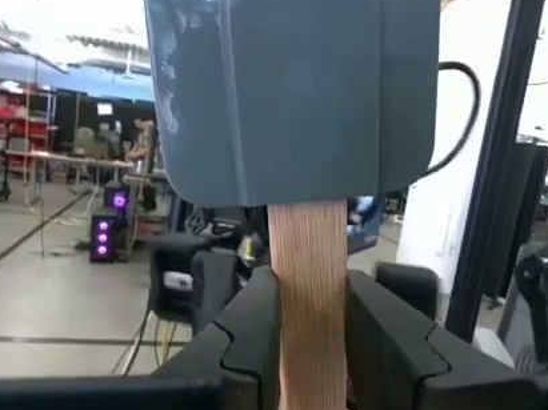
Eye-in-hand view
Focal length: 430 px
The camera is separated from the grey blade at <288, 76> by 8 cm.
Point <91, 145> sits 524 cm from the camera.
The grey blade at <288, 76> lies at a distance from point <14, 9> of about 596 cm.
